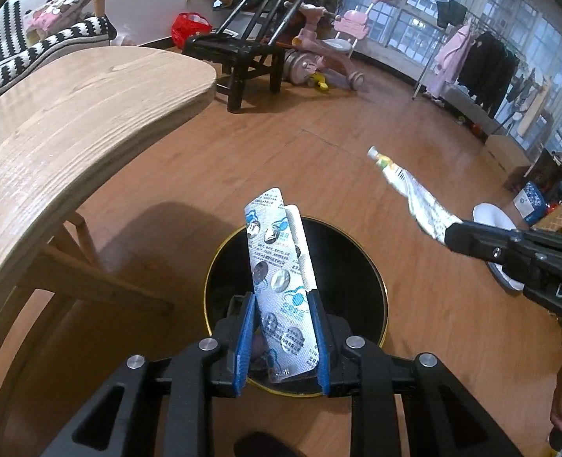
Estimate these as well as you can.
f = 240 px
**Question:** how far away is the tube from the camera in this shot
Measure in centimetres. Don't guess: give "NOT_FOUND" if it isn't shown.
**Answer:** 15.7 centimeters

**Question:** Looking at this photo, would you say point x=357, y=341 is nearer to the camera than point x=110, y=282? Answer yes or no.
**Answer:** Yes

